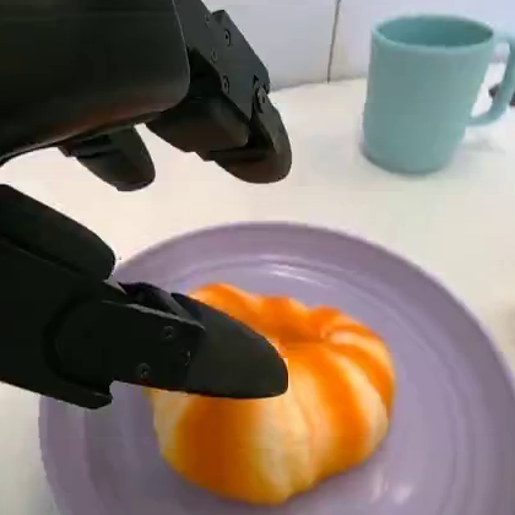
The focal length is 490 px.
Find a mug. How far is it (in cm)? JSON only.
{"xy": [429, 92], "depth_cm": 31.4}
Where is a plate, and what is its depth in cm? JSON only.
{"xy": [460, 332], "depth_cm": 22.9}
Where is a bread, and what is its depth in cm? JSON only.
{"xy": [288, 418], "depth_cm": 17.4}
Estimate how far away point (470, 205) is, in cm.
33.2
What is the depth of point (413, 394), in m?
0.221
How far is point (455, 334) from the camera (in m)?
0.230
